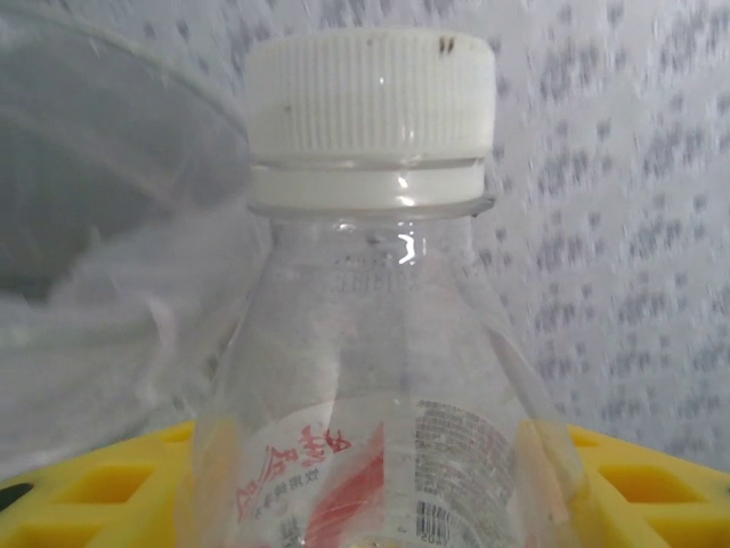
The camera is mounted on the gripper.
The scene depth at the spot at (x=148, y=115) is 34.3 centimeters.
In camera coordinates, the spot at (x=170, y=211) has a depth of 37.6 centimeters.
In this image, the depth of the spot at (x=354, y=247) is roughly 8.6 centimeters.
